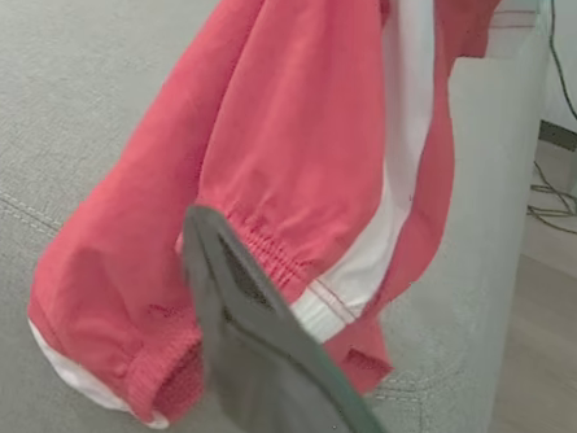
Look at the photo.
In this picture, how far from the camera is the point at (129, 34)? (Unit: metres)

Roughly 0.582 m.

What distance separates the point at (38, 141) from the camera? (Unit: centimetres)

About 42.1 cm from the camera.

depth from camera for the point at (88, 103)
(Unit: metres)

Looks like 0.467 m.

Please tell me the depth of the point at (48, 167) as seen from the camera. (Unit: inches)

The point at (48, 167) sits about 16.2 in away.

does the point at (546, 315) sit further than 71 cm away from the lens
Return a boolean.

True

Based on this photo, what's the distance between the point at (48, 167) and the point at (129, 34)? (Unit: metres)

Best guess: 0.223 m.

